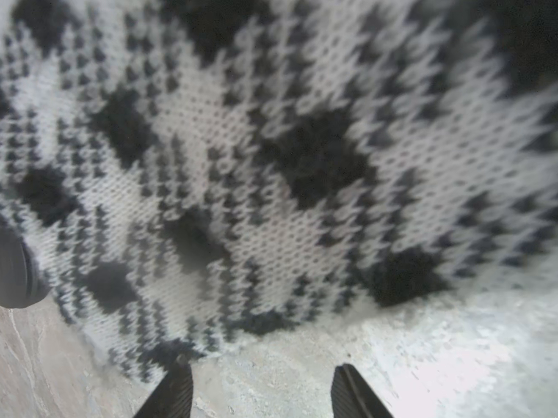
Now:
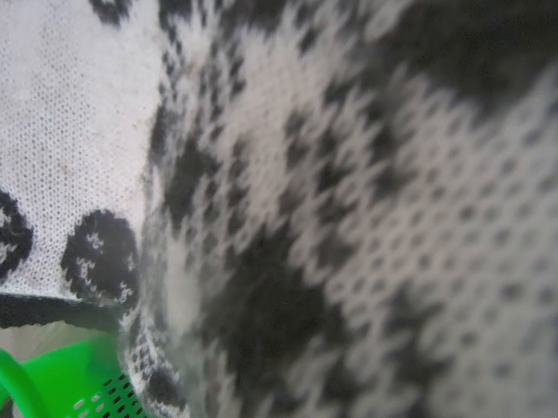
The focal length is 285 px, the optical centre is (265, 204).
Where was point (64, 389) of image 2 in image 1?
out of view
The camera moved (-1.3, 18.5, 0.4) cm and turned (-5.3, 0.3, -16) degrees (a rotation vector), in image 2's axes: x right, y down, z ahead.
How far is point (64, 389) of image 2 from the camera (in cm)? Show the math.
Same point in image 1: out of view, so can't triangulate
Depth ≈ 20.0 cm
